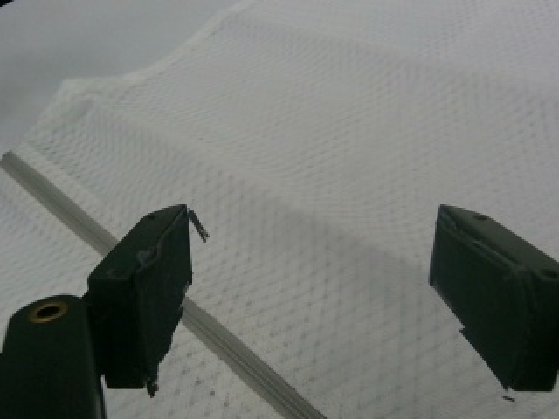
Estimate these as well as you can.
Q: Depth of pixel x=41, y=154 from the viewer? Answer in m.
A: Roughly 0.263 m.
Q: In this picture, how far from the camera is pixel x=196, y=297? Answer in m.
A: Roughly 0.185 m.
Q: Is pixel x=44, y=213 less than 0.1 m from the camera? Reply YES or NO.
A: NO.
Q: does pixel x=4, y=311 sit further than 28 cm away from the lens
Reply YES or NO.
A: NO.
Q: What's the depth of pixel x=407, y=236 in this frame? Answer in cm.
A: Roughly 19.4 cm.
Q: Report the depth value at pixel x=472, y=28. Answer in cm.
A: Roughly 29.2 cm.
